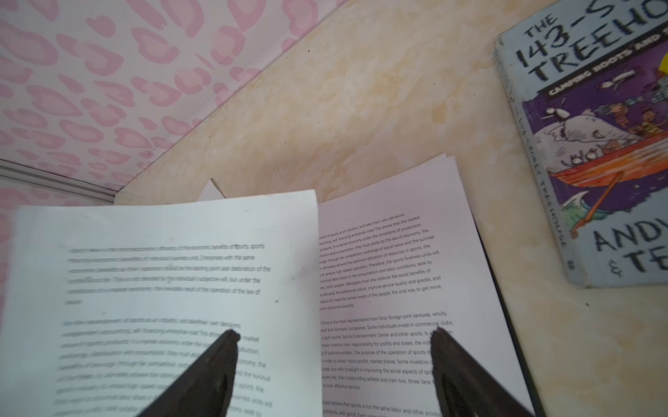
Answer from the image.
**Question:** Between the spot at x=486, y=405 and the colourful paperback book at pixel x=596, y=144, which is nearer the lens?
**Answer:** The spot at x=486, y=405

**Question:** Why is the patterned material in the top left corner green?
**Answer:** It's pink, not green.

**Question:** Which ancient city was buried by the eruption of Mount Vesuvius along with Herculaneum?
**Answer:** Pompeii

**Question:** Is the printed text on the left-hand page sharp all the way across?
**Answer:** No, it gets noticeably blurrier towards the left edge of the photo.

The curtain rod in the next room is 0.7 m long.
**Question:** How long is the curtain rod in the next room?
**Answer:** The curtain rod in the next room is 0.7 m long.

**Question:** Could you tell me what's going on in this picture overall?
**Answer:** Pages of printed English text lie open on a pale, beige surface, with two dark, blurry gripper tips reaching in from the bottom edge. A colourful book cover is partly visible on the right. Something pink with a heart-like pattern fills the upper left corner.

